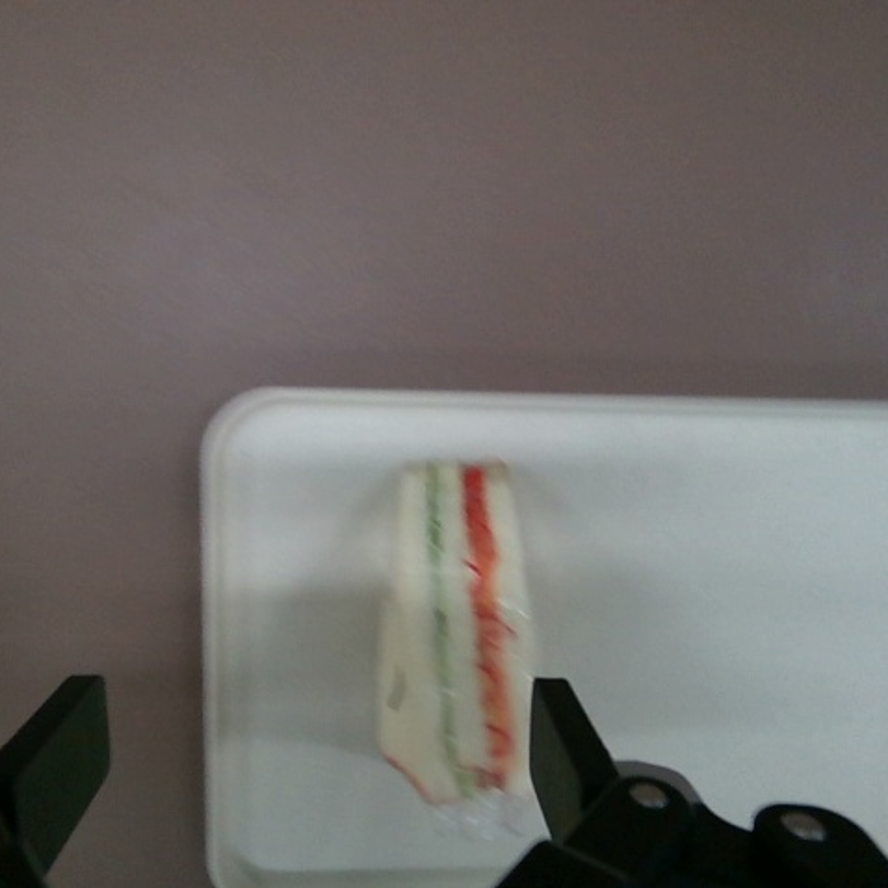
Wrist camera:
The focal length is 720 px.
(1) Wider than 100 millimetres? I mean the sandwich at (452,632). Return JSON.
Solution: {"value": false}
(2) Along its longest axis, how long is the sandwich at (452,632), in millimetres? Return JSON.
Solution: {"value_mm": 146}
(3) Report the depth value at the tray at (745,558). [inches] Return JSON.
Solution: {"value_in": 14}
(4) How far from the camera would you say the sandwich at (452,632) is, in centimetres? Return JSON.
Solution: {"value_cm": 30}
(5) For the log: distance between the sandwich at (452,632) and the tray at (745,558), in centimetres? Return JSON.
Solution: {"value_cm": 17}
